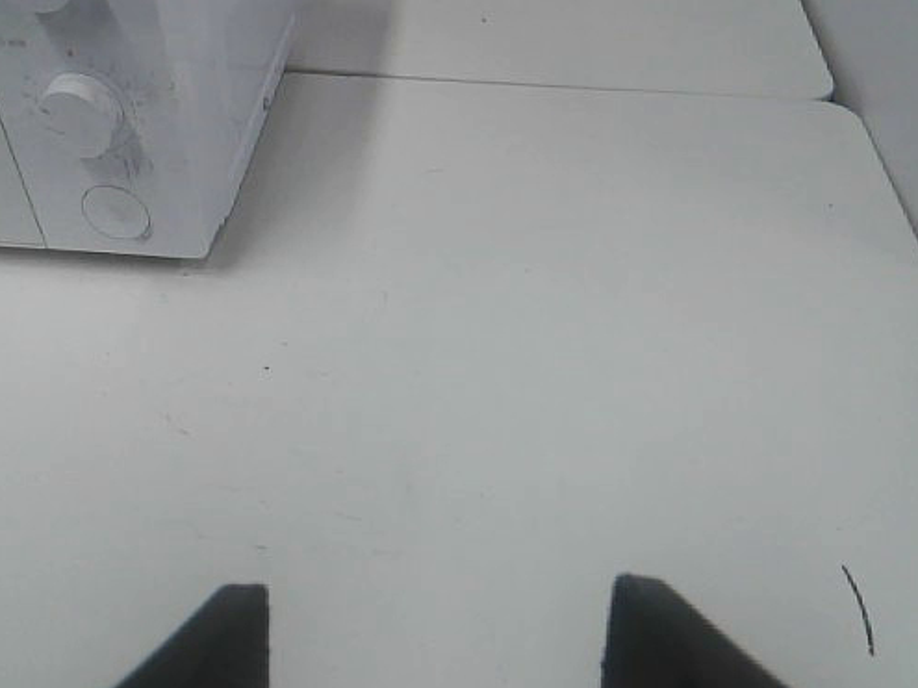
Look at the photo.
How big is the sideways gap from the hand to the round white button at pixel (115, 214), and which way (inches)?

Around 6.5 inches left.

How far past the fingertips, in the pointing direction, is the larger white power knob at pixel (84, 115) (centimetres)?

36.5 centimetres or so.

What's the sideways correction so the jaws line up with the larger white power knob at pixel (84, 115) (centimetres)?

That's 15.9 centimetres left.

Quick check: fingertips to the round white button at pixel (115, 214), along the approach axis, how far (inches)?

Approximately 16.2 inches.

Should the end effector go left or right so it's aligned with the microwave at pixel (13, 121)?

Pretty sure it's left.

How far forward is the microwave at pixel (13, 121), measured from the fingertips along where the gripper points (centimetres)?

Still 38.9 centimetres.

